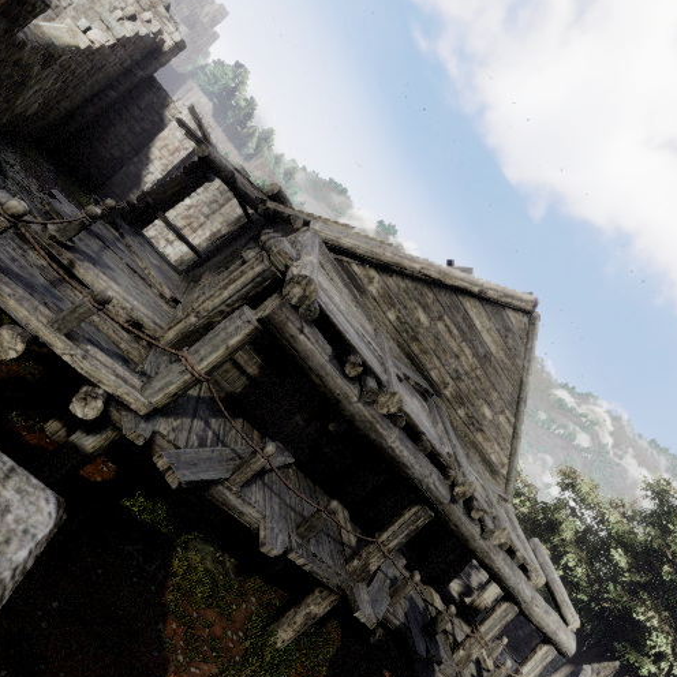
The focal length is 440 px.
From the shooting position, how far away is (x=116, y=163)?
2221 cm

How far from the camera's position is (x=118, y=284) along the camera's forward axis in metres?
7.72

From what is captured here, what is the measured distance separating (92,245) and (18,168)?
422 inches

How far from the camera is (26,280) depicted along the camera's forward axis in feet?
18.6

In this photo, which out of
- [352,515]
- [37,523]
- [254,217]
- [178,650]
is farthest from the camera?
[254,217]

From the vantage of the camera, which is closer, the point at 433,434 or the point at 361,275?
the point at 433,434

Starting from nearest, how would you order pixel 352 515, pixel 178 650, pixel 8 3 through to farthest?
pixel 178 650, pixel 352 515, pixel 8 3

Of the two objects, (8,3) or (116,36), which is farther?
(116,36)

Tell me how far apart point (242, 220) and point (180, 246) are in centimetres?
531

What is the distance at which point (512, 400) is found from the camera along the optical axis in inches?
398

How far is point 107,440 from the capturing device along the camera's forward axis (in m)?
5.51

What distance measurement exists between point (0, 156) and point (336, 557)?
16.4m

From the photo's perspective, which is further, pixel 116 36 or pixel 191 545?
pixel 116 36

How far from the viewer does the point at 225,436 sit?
23.2 ft

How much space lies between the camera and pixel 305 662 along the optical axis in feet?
26.2

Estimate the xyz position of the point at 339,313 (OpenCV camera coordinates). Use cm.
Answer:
(3, -37, 674)

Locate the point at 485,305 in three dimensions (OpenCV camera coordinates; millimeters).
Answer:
(3138, -692, 9213)

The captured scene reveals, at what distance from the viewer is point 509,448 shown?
10544mm

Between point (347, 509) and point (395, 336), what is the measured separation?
152 inches

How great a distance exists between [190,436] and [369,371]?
9.06ft

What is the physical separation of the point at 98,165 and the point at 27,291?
64.6 ft

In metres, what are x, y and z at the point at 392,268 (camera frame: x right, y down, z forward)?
(1.06, -1.33, 8.54)

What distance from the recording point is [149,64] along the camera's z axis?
20.1 meters
